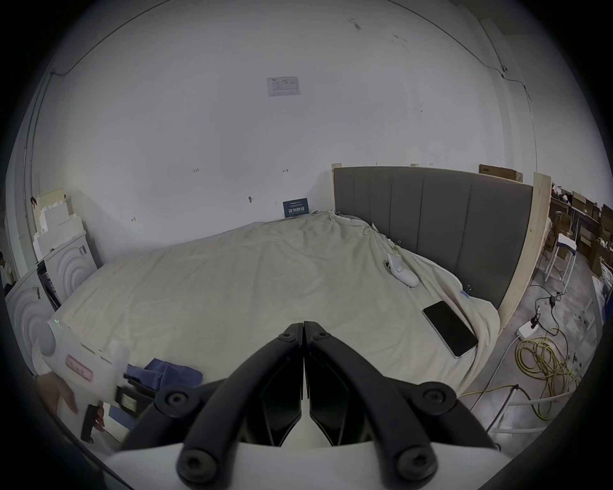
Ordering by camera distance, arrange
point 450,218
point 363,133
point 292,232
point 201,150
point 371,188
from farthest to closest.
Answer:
point 363,133 → point 201,150 → point 292,232 → point 371,188 → point 450,218

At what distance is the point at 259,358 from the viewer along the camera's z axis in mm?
65

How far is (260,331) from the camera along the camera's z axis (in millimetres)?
378

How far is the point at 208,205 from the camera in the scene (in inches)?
43.63

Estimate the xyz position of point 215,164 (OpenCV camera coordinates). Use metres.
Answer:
(-0.606, -0.538, 1.025)

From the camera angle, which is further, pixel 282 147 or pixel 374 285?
pixel 282 147

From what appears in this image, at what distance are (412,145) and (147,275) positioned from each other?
211.0 centimetres

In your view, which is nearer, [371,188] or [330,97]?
[371,188]

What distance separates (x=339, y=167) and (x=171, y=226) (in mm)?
1268

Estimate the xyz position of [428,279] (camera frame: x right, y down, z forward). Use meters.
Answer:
(0.332, 0.092, 0.418)

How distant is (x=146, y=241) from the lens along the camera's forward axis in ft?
3.432

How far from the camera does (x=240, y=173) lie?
43.16 inches

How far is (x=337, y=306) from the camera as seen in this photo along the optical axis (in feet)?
1.389

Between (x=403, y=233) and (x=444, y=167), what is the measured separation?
1.652 m

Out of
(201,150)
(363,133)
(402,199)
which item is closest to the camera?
(402,199)

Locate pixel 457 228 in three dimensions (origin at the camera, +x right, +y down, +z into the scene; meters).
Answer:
(0.382, -0.044, 0.357)

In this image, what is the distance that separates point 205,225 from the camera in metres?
1.149

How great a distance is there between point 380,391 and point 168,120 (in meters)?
1.531

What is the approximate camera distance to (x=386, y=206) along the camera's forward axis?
2.139 ft

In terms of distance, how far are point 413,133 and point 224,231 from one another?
1812 mm

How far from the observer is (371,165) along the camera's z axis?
1.290 m

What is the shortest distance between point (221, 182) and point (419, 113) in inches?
71.87
